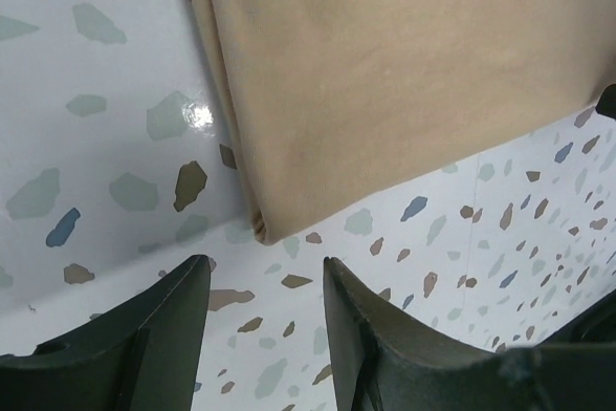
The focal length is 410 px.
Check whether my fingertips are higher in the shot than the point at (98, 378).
Yes.
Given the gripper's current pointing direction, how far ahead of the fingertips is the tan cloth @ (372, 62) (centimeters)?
Roughly 6.4 centimeters.
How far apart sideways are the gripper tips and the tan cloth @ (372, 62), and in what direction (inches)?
Something like 1.6 inches right.
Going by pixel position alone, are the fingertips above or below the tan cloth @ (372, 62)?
In the frame, the fingertips are below the tan cloth @ (372, 62).
